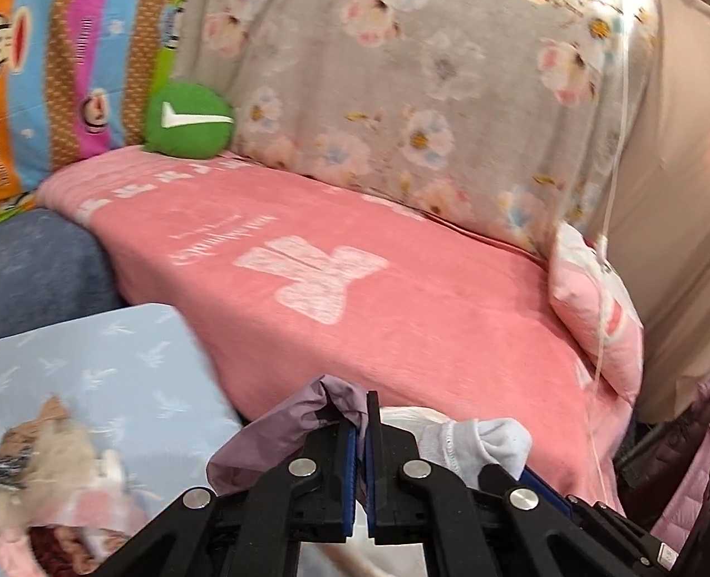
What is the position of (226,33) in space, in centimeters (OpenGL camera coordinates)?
(-45.4, 90.5, -89.5)

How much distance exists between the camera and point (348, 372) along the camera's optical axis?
0.46 m

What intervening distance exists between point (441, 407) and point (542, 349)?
284 mm

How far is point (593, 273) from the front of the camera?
615 mm

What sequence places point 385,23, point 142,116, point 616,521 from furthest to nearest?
point 142,116
point 385,23
point 616,521

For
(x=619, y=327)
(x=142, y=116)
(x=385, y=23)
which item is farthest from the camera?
(x=142, y=116)

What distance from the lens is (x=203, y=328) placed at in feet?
1.75

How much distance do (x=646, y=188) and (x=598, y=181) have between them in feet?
0.49

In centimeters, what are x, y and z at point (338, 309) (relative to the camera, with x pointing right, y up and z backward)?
(-2.6, -3.3, -53.3)

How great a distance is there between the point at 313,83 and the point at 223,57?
0.40 m

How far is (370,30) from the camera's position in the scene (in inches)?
31.11

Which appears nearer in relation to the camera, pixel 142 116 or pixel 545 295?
pixel 545 295

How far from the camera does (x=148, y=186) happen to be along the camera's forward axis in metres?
0.77

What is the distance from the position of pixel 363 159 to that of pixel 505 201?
0.44m

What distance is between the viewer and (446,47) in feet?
2.45

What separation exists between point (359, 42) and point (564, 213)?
768 mm

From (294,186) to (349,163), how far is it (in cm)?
20.7

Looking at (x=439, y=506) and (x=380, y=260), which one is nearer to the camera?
(x=439, y=506)

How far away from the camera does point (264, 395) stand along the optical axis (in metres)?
0.53

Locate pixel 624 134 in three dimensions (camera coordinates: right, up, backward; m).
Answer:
(0.698, 0.425, -0.625)

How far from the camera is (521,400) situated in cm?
45.7

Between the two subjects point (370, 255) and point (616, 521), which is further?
point (370, 255)

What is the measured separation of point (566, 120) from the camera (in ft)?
2.34
